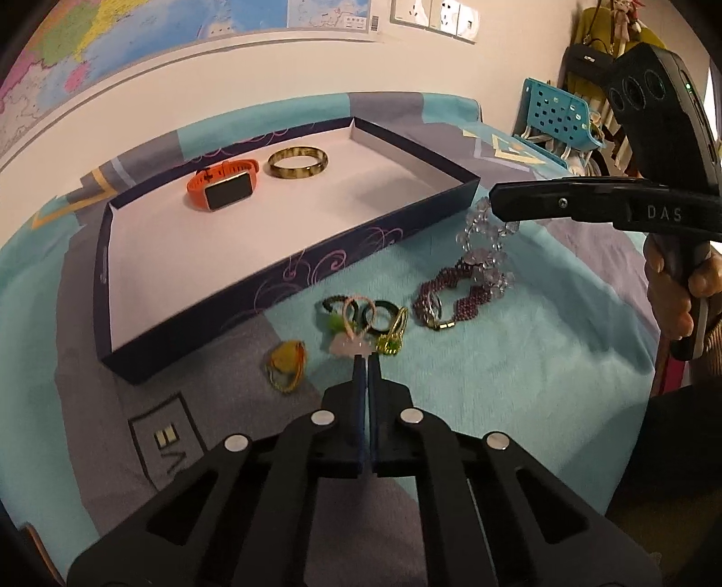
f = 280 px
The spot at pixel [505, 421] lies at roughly 119 mm from the camera.
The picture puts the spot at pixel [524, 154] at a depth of 377 mm.
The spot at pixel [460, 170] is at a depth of 224 mm.
